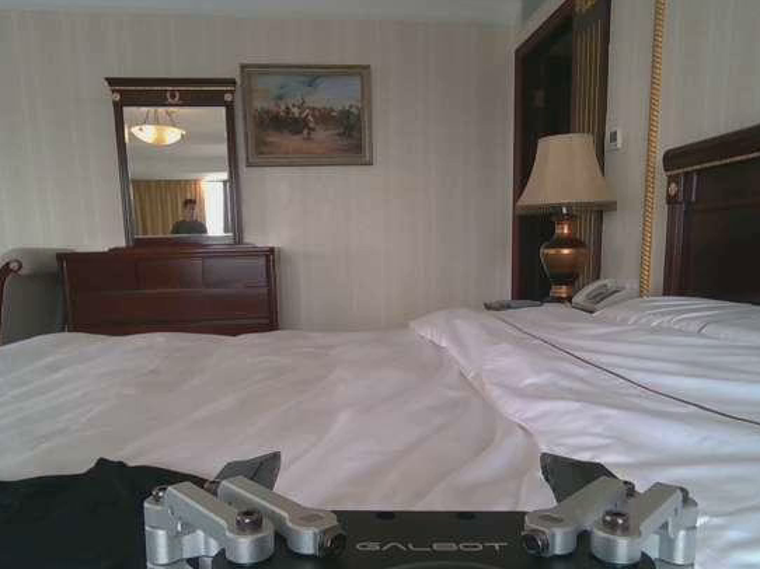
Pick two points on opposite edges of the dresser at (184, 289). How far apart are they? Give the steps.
Actual span ≈ 114.2 cm
Opposite edges: (65, 289), (275, 289)
Span in pixels = 275 - 65 = 210 px
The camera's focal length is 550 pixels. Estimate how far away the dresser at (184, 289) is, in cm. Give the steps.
Depth = focal length * actual span / span in pixels = 550 * 114.2 / 210 = 299.1 cm
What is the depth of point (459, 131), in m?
3.595
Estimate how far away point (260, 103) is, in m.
3.394
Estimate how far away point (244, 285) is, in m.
3.110
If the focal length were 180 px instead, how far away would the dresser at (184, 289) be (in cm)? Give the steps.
Depth = focal length * actual span / span in pixels = 180 * 114.2 / 210 = 97.9 cm
